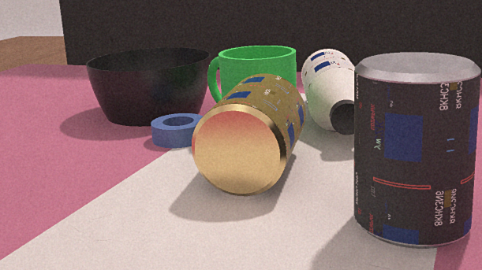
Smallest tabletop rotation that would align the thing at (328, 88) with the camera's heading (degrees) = 4
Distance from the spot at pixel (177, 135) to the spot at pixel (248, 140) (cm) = 14.3
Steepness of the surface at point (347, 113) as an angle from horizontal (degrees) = 90
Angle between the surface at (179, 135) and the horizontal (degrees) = 90
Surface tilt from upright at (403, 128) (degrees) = 0
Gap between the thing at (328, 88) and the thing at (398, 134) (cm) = 9.6
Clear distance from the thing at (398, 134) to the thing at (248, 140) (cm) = 5.2
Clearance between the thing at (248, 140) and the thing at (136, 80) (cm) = 9.6
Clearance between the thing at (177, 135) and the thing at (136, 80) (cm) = 2.0
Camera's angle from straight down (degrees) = 71
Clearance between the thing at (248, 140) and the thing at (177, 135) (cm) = 3.7
